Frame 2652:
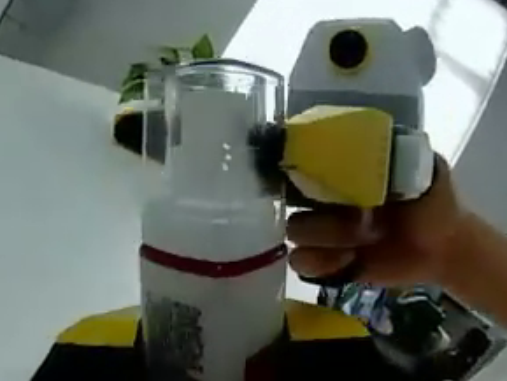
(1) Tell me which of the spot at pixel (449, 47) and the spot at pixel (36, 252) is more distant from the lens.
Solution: The spot at pixel (449, 47).
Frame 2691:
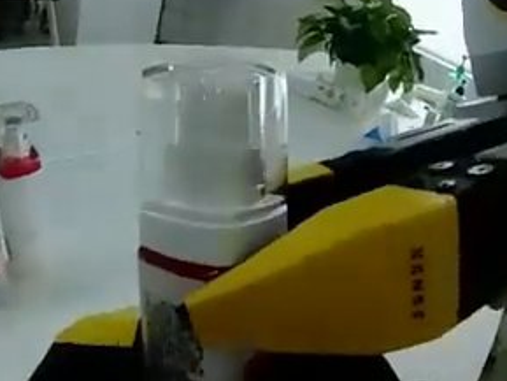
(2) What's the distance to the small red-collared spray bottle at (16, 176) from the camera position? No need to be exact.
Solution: Around 246 mm.
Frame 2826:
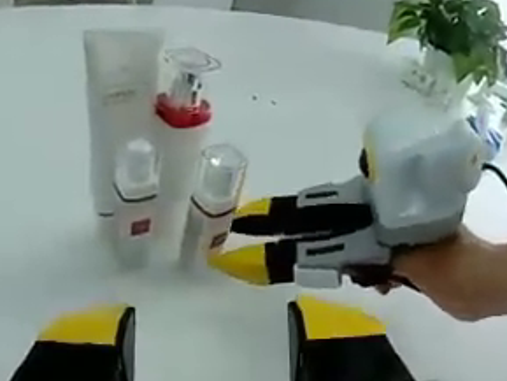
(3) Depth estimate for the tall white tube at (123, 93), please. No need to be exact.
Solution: Around 228 mm.
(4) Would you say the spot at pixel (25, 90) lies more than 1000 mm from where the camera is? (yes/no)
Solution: No.
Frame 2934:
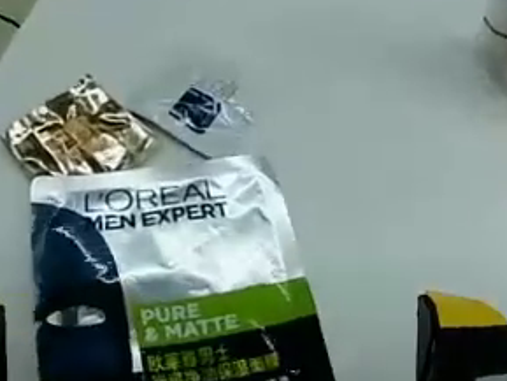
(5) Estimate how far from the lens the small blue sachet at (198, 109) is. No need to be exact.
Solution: Around 192 mm.
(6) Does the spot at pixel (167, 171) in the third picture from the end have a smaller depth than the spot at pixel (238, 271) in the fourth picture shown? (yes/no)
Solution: Yes.
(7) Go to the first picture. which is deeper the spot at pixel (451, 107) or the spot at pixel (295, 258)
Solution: The spot at pixel (451, 107).
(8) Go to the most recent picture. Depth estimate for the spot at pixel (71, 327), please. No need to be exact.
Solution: Around 129 mm.
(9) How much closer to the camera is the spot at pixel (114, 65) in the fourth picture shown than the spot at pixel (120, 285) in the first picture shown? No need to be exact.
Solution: 261 mm.
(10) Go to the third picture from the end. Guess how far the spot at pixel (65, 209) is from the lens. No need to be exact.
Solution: Around 396 mm.
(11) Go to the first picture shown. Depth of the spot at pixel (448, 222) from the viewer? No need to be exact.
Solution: Around 201 mm.
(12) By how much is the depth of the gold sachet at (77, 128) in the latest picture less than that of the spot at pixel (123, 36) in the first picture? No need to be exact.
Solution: 2370 mm.
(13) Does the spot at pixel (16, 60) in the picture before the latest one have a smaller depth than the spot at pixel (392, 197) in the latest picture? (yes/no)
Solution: No.
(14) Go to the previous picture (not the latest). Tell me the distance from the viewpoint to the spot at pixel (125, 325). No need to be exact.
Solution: Around 95 mm.
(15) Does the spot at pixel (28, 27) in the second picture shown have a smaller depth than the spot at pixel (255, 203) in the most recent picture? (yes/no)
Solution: No.
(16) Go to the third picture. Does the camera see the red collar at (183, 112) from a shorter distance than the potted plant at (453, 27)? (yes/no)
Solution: Yes.
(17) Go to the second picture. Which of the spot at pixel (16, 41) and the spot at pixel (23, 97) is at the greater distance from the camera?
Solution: The spot at pixel (16, 41).
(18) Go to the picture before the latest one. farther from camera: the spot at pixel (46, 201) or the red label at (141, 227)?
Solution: The spot at pixel (46, 201).
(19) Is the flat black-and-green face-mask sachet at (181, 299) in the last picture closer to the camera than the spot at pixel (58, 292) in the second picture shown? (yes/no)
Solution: Yes.
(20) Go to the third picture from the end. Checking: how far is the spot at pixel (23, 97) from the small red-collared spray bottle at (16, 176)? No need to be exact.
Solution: Around 457 mm.
